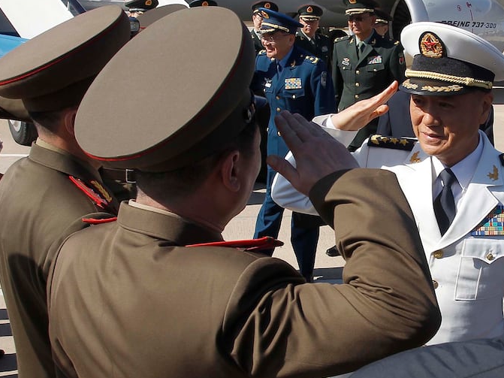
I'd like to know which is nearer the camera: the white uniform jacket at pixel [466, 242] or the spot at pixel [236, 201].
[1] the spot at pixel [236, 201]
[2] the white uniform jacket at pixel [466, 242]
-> [1] the spot at pixel [236, 201]
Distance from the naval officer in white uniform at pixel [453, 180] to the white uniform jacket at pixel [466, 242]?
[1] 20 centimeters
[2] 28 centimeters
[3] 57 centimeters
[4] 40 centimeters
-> [1] 20 centimeters
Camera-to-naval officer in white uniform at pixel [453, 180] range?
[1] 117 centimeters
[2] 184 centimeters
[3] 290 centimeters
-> [3] 290 centimeters
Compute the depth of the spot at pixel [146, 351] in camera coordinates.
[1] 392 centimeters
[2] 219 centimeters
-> [2] 219 centimeters
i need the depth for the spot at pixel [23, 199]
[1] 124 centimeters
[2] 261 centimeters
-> [2] 261 centimeters
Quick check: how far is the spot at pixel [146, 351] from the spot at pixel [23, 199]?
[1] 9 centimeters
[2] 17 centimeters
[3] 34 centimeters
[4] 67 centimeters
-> [4] 67 centimeters
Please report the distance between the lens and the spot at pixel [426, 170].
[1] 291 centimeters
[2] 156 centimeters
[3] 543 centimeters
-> [1] 291 centimeters
